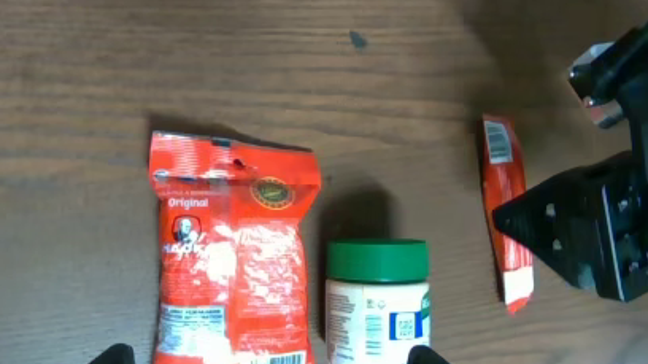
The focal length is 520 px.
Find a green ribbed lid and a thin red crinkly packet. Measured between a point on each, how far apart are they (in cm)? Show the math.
Green ribbed lid: pixel (385, 261), depth ≈ 31.4 cm
Thin red crinkly packet: pixel (237, 189), depth ≈ 32.8 cm
Gap in the image plane ≈ 10.0 cm
Depth gap = 32.8 − 31.4 = 1.4 cm
Distance = √(gap in the image plane² + depth gap²) = √(10.0² + 1.4²) = 10.1 cm
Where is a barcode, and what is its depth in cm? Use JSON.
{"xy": [499, 143], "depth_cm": 39.8}
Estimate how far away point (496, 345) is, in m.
0.40
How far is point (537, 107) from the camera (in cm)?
42.0
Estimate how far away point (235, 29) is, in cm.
36.0
